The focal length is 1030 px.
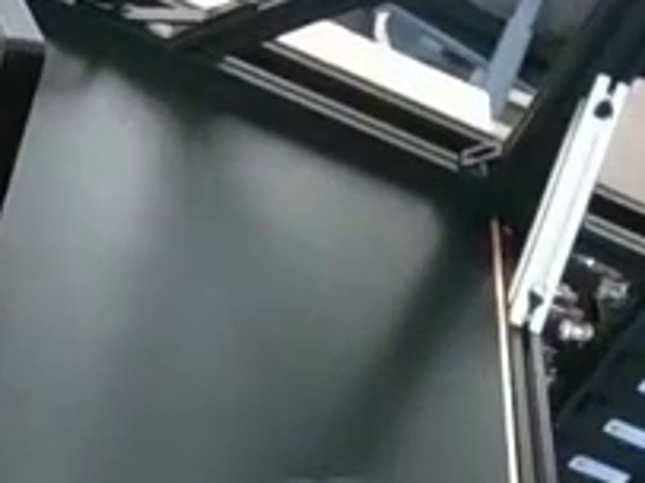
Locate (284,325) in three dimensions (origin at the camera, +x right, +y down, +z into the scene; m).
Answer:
(-0.019, 0.041, 0.497)

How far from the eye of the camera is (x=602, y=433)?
2.445 feet

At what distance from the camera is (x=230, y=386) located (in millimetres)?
449

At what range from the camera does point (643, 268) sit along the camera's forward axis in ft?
2.272

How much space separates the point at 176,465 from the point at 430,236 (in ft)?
0.870

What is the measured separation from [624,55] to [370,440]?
290mm

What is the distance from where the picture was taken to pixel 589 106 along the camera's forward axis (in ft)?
2.028

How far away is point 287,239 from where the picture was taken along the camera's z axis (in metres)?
0.554

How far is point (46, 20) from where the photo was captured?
623 mm

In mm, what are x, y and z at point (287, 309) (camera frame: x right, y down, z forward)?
(-18, 34, 508)

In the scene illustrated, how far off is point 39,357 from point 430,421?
18.7cm

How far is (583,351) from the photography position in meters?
0.729

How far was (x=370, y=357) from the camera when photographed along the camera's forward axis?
506mm

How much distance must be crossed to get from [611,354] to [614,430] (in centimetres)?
6.7

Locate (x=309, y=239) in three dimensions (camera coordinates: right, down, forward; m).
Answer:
(-0.008, 0.000, 0.563)

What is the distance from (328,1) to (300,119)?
7.5cm

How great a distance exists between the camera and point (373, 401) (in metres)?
0.481
